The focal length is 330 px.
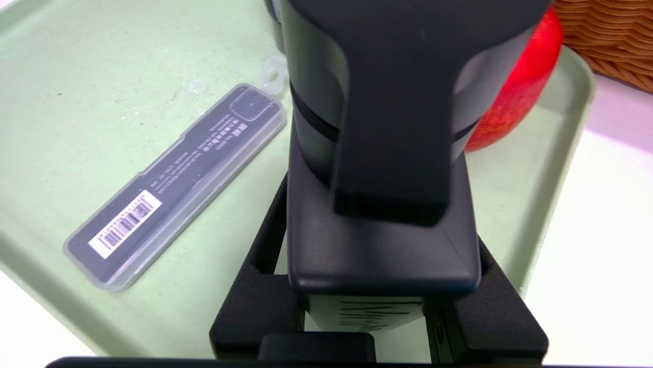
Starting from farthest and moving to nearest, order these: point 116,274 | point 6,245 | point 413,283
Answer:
point 6,245
point 116,274
point 413,283

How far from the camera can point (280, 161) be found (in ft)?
0.609

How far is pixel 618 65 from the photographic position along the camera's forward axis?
0.194m

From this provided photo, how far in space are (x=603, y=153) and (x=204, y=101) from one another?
9.24 inches

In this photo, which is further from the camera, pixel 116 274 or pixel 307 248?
pixel 116 274

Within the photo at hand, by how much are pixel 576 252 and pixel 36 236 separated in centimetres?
27.2

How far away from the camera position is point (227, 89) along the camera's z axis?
0.212 metres

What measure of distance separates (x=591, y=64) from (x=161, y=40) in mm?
286

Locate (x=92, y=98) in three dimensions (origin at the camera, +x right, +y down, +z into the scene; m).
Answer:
(-0.154, -0.057, 0.213)

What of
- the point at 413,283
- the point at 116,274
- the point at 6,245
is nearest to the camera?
the point at 413,283

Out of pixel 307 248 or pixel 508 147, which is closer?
pixel 307 248

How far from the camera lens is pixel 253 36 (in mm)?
233

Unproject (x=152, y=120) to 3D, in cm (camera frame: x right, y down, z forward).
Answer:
(-10.9, -4.0, 20.3)

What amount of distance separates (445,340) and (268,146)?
0.143 m

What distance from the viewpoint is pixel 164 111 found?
0.206m

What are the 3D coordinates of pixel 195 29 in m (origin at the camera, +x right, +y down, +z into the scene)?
(-0.097, -0.114, 0.239)

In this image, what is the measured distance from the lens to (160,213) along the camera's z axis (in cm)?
15.9

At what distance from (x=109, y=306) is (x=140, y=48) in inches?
6.92

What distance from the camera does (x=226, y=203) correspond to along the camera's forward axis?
0.175m

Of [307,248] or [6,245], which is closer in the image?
[307,248]

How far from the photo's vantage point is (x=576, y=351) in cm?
13.9

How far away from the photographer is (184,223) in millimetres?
165
